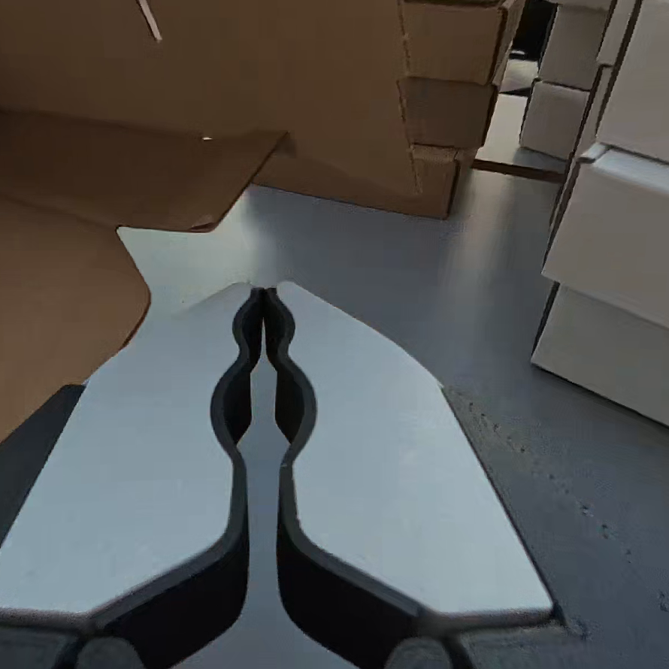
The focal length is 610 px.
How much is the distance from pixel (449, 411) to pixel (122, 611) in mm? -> 53 millimetres
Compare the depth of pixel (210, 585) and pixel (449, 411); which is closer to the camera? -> pixel (210, 585)
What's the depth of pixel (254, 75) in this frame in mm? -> 149 millimetres
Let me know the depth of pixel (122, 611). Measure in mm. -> 62 millimetres
